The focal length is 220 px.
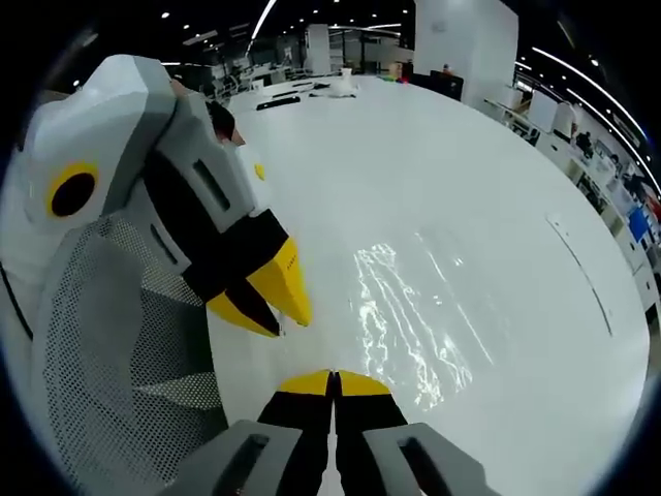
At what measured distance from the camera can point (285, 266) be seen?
105mm

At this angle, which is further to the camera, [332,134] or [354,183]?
[332,134]

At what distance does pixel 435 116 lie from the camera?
0.535 meters

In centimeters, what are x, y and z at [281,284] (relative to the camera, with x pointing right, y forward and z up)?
(-2.5, 10.7, -1.0)

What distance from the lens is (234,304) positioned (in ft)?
0.390

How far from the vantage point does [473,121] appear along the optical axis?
1.857 feet

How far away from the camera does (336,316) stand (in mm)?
192

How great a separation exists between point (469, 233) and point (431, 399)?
0.208 m

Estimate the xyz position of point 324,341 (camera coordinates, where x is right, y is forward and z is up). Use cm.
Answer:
(-0.5, 18.0, -6.6)

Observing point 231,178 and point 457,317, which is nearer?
point 231,178

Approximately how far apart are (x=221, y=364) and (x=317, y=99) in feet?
2.726

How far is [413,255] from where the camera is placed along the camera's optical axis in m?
0.226

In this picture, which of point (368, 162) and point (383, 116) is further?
point (383, 116)

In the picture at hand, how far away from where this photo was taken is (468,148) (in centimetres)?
39.8

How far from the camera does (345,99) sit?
24.21 inches

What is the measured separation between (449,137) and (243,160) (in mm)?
554

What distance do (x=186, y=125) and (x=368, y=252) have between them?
0.201 m

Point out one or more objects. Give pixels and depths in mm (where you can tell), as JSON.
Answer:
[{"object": "white table", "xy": [486, 207], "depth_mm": 273}, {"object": "clear resealable bag", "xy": [413, 320]}]
